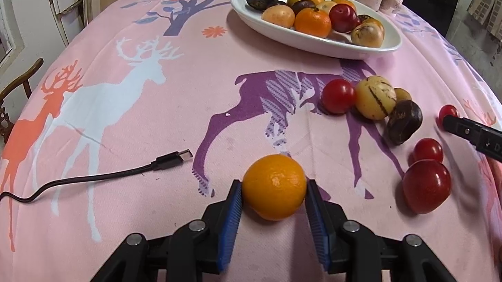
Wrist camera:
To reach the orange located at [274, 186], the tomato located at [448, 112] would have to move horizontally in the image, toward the left.
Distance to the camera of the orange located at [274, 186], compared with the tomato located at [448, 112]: closer.
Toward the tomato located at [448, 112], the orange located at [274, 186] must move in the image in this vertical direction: up.
